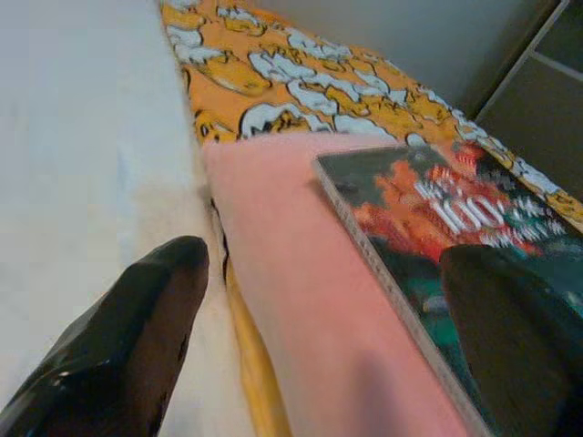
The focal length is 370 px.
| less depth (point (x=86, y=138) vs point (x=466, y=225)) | Point (x=466, y=225). |
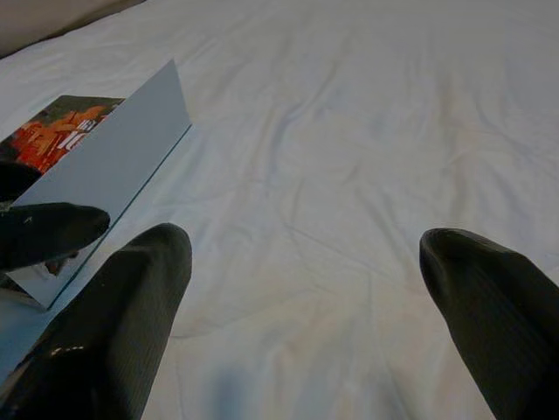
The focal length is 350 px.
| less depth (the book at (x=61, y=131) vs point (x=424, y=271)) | Point (x=424, y=271). |
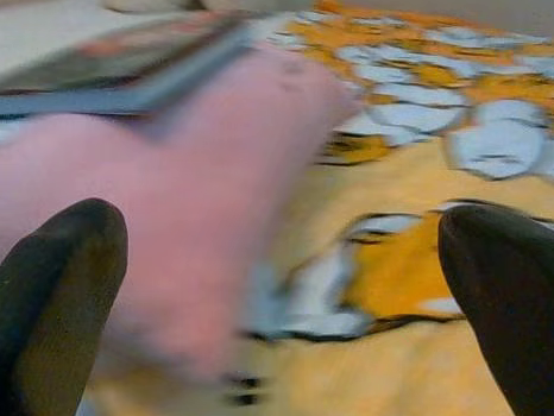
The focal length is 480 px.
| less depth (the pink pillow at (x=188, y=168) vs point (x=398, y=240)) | The pink pillow at (x=188, y=168). |
